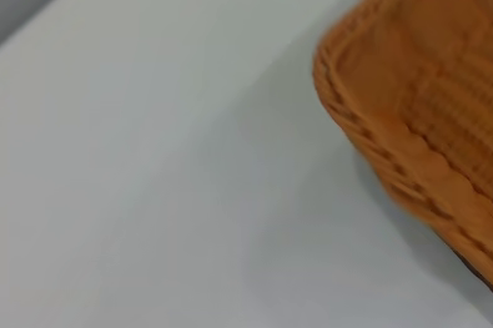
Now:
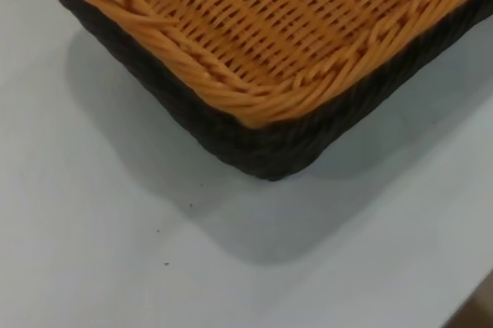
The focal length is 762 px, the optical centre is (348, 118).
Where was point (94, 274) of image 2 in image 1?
out of view
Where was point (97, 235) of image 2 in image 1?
[402, 321]
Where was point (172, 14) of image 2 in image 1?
[450, 145]
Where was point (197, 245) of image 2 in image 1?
out of view
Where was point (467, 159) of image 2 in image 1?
out of view
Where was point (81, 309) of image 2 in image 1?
out of view
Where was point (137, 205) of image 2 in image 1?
[430, 295]
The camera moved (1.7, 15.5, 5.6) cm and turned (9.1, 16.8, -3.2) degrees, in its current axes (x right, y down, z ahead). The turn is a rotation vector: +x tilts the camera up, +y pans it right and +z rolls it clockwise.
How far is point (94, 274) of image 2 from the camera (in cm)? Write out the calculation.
Match in image 1: out of view, so can't triangulate
Estimated depth ≈ 42.1 cm
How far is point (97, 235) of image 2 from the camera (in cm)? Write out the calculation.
Match in image 1: (402, 321)
Lens distortion: small
Without the rotation = (402, 321) rotated by (-9.1, -16.8, 3.2) degrees = (155, 462)
Shift in y = 462 - 235 = 227 px
Pixels from centre = 462 - 118 = 344 px
Depth = (focal length × move down - pixels from centre × move ahead) / shift = (762 × 15.5 - 344 × 5.6) / 227 = (11811 - 1926.4) / 227 = 9884.6 / 227 = 43.5 cm
